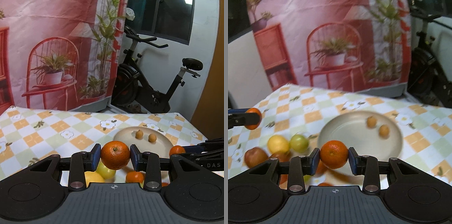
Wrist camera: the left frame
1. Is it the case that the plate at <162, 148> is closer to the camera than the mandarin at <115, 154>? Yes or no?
no
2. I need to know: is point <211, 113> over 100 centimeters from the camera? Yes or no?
no
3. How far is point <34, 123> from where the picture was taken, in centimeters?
41.1
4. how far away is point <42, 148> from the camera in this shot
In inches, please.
12.6
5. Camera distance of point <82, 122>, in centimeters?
46.5
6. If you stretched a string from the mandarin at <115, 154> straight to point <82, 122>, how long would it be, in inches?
13.7
